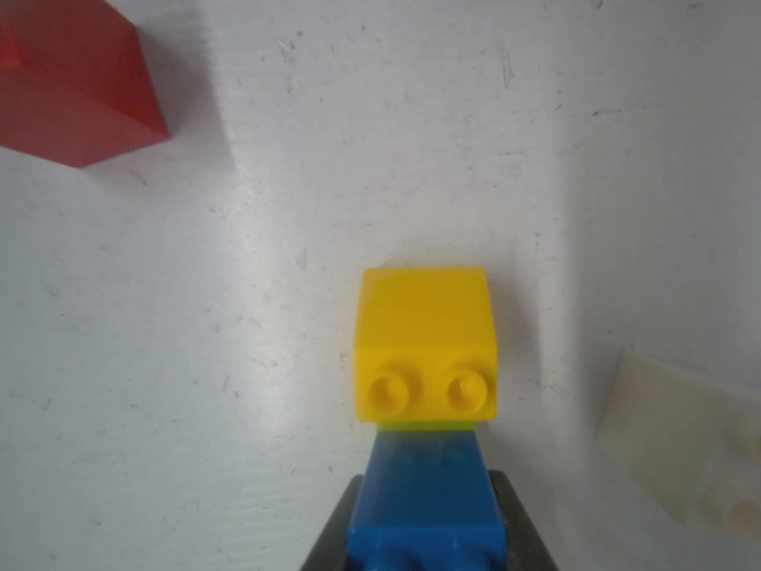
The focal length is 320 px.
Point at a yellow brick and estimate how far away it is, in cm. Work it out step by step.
Pixel: (424, 350)
Edge pixels: (354, 344), (496, 344)
Apparent size = 496 - 354 = 142 px
Actual size ≈ 3.5 cm
Depth = focal length · actual size / apparent size = 320 · 3.5 / 142 = 7.9 cm
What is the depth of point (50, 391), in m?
0.103
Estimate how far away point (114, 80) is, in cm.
8.2
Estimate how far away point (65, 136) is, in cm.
8.2
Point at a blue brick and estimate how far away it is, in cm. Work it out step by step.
Pixel: (428, 524)
Edge pixels: (356, 504), (496, 504)
Apparent size = 496 - 356 = 140 px
Actual size ≈ 3.0 cm
Depth = focal length · actual size / apparent size = 320 · 3.0 / 140 = 6.9 cm
